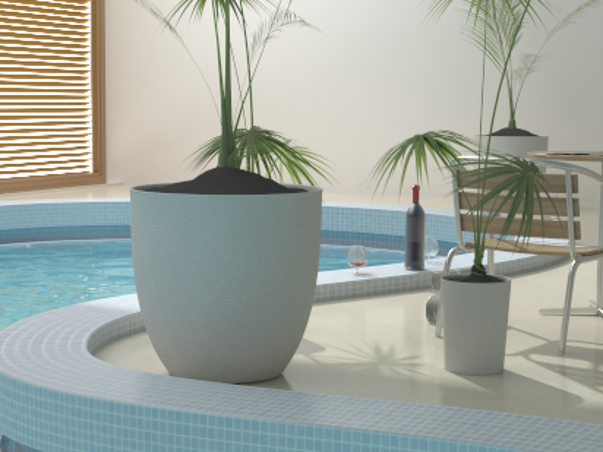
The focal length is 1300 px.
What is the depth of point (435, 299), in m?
5.587
